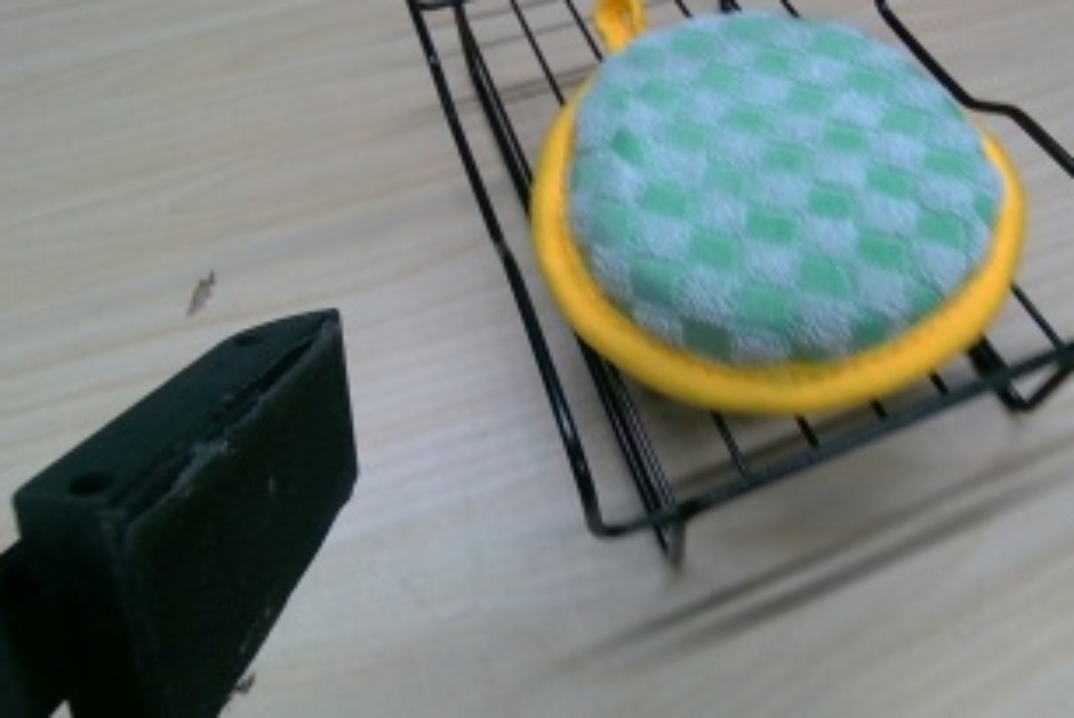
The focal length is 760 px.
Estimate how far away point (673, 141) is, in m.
0.18
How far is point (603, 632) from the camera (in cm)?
18.3
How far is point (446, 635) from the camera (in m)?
0.18
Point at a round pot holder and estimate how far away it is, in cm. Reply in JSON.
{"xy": [781, 215], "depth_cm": 16.8}
